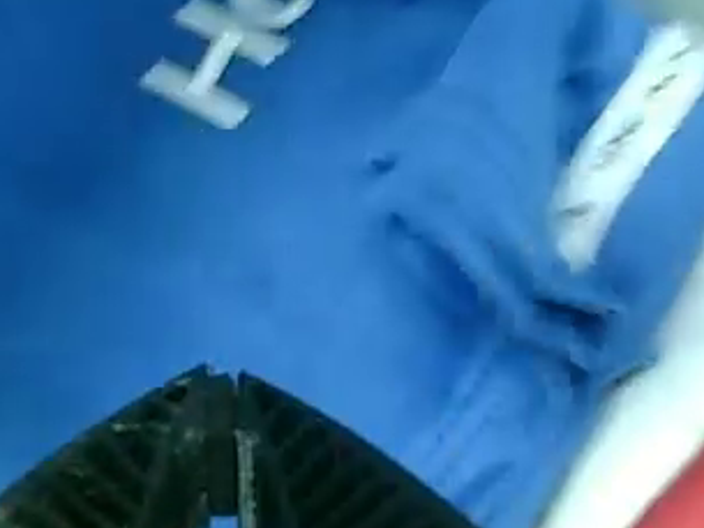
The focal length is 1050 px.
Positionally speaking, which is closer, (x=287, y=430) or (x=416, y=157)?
(x=287, y=430)

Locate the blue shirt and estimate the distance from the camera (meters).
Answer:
(33,208), 0.204 meters

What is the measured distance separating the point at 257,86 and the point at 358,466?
10.3cm

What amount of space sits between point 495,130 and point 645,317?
0.152ft

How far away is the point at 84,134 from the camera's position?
201 millimetres

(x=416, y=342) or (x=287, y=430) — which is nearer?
(x=287, y=430)

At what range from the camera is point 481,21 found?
19.6 centimetres

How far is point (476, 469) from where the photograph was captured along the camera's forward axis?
216 millimetres

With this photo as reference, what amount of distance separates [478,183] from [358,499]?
0.10 meters

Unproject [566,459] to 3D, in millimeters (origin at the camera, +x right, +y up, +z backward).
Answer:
(43, -40, -216)

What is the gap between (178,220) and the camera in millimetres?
208

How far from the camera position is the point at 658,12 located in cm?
20.3

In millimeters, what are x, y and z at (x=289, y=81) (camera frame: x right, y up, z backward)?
(-12, 35, -201)

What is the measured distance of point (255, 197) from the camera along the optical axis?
0.680 feet

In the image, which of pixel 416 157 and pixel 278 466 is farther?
pixel 416 157

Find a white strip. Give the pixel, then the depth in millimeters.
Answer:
(702, 393), 202 millimeters

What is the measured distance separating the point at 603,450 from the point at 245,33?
109 mm

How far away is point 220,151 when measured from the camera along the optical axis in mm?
204

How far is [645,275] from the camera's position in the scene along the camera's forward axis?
202 millimetres
